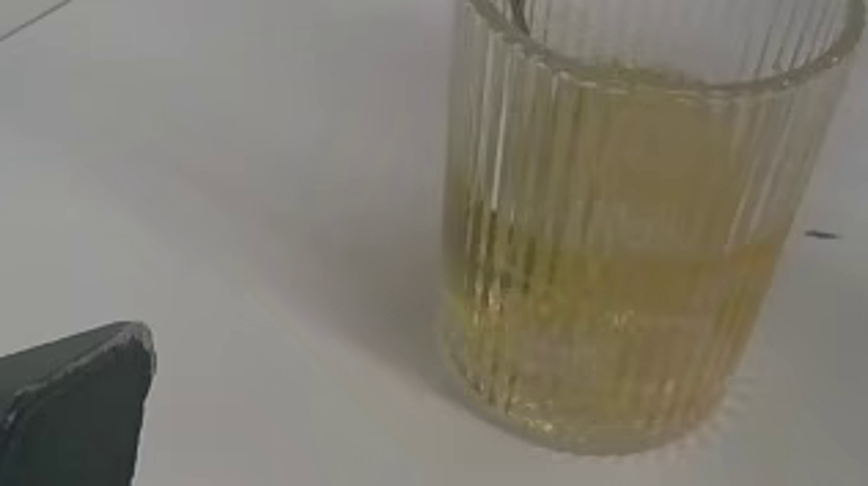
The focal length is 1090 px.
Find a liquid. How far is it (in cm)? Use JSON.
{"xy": [605, 278], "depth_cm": 19.2}
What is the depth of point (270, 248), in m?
0.258
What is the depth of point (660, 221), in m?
0.183
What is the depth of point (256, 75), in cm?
30.8
